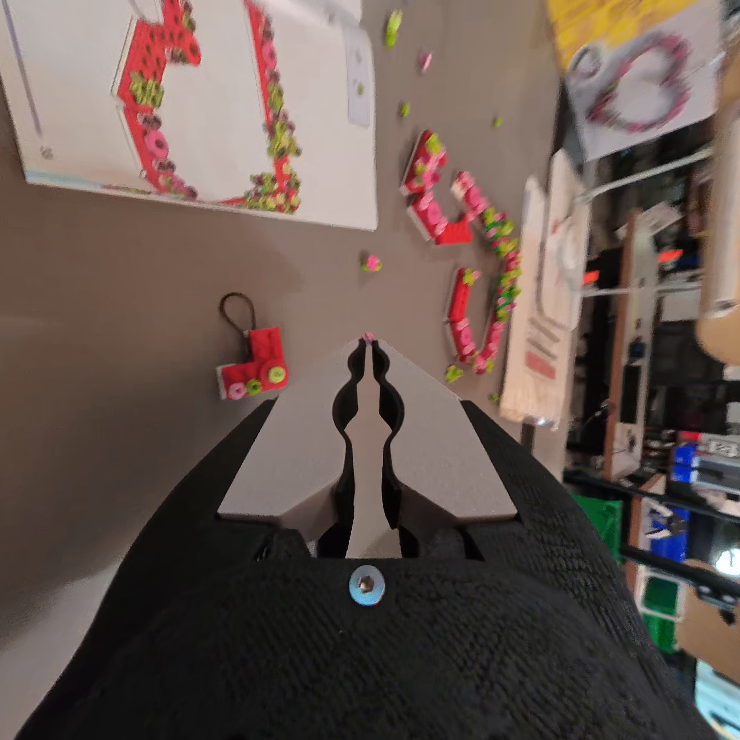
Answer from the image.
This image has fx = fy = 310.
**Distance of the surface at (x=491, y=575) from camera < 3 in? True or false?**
True.

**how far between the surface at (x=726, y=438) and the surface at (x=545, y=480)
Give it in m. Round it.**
It comes to 5.98 m.

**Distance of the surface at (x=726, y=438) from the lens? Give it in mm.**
It's about 3940 mm away.

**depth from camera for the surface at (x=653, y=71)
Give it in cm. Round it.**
Estimated at 39 cm.

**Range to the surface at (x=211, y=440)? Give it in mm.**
Maybe 157 mm.

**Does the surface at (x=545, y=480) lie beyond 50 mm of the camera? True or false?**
True.

